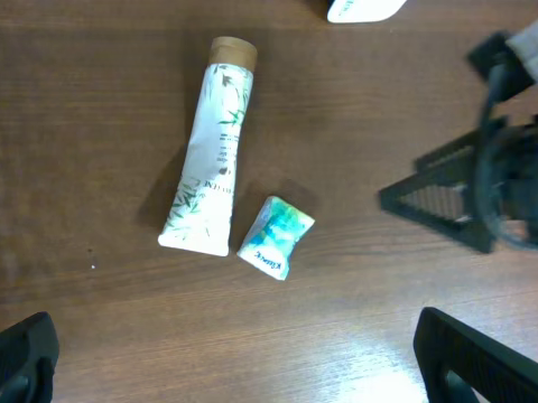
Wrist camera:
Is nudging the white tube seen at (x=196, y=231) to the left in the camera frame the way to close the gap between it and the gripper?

No.

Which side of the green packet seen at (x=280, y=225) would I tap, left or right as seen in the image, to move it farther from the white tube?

Left.

